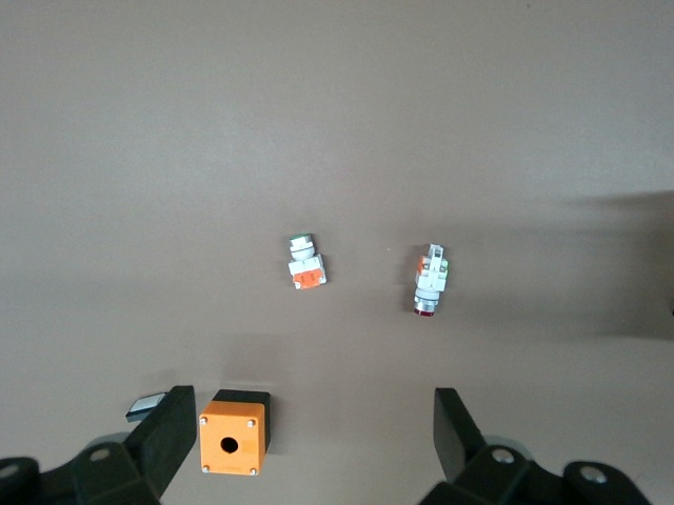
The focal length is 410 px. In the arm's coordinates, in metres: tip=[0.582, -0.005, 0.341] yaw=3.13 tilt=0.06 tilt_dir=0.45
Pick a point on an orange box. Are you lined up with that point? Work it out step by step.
Orange box: at (235, 420)
Spot straight below the gripper: (347, 274)
Error right in the picture ~ -0.134 m
Error up in the picture ~ -0.166 m
Picture right, in the arm's axes = (cos(yaw), sin(yaw)) = (cos(3.13), sin(3.13)) = (-1.000, 0.012)
Picture up, in the arm's axes = (-sin(yaw), cos(yaw)) = (-0.012, -1.000)
Move = error right * picture right + error up * picture up = -0.134 * (-1.000, 0.012) + (-0.166) * (-0.012, -1.000) = (0.136, 0.164) m
New position = tip + move = (0.582, -0.005) + (0.136, 0.164) = (0.718, 0.159) m
Distance to move = sqrt(0.136**2 + 0.164**2) = 0.213 m
Lined up (within 0.02 m)? 0.213 >= 0.02, so no
